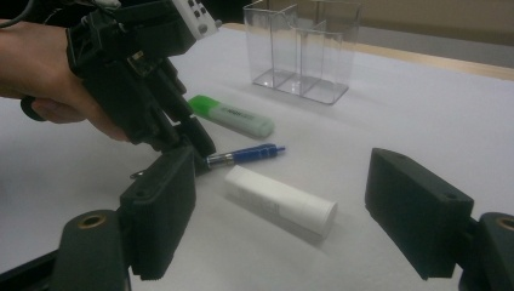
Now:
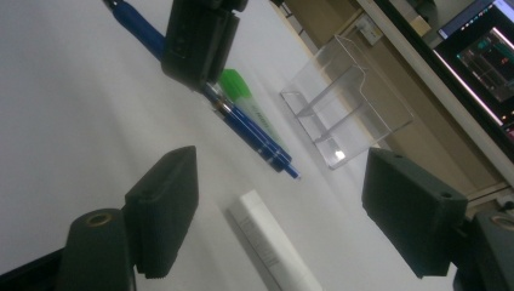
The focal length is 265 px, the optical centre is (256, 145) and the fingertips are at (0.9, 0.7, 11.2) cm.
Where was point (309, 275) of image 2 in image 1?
[312, 198]
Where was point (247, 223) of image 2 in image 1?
[242, 192]
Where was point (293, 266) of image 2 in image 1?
[293, 199]
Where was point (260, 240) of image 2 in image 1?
[258, 199]
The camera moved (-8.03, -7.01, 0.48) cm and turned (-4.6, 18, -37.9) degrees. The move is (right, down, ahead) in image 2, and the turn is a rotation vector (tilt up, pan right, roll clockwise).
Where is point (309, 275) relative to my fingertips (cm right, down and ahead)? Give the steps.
Match in image 1: (312, 198)
Lens distortion: small
With the camera's turn undone = (312, 198) rotated by (4.6, -18, 37.9) degrees = (196, 174)
Disparity in x = 196 - 309 = -113 px
Pixels from centre = 196 - 256 = -60 px
Depth = (focal length × move right - pixels from centre × move ahead) / disparity = (265 × (-8.03) - (-60) × 0.48) / (-113) = (-2127.95 - (-28.8)) / (-113) = -2099.15 / (-113) = 18.6 cm
Right of the camera ≈ 3.8 cm
Down from the camera ≈ 9.3 cm
Offset = (right, down, depth) - fingertips = (3.8, 9.3, 18.6) - (0.9, 0.7, 11.2) = (2.9, 8.6, 7.4) cm
If I closed now, would that point be between the fingertips? no
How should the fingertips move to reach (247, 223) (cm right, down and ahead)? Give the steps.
Match in image 1: (242, 192)
Lens distortion: small
With the camera's turn undone = (242, 192) rotated by (4.6, -18, 37.9) degrees = (139, 127)
Disparity in x = 139 - 247 = -108 px
Pixels from centre = 139 - 256 = -117 px
Depth = (focal length × move right - pixels from centre × move ahead) / disparity = (265 × (-8.03) - (-117) × 0.48) / (-108) = (-2127.95 - (-56.16)) / (-108) = -2071.79 / (-108) = 19.2 cm
Right of the camera = (x - centre x) × depth / focal length = (247 - 256) × 19.2 / 265 = -0.7 cm
Down from the camera = (y - centre y) × depth / focal length = (223 - 145) × 19.2 / 265 = 5.7 cm
Offset = (right, down, depth) - fingertips = (-0.7, 5.7, 19.2) - (0.9, 0.7, 11.2) = (-1.6, 5.0, 8.0) cm
If I closed now, would that point be between the fingertips? no
